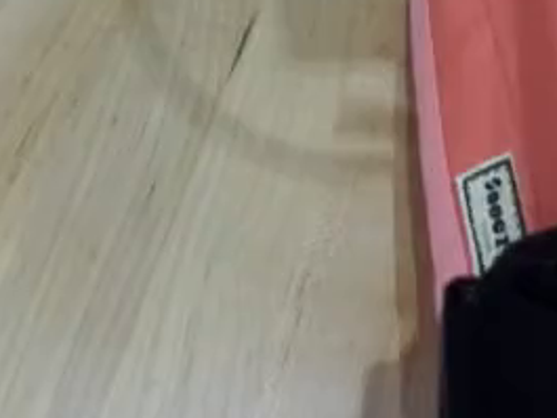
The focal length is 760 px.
| the small white label seen at <488, 213> / pixel <87, 185> distance | 149 mm |
| the small white label seen at <488, 213> vs pixel <257, 349> closest | the small white label seen at <488, 213> |
| pixel <28, 347> z distance from camera | 266 mm |
| sensor-to-pixel <459, 103> distance | 224 mm |
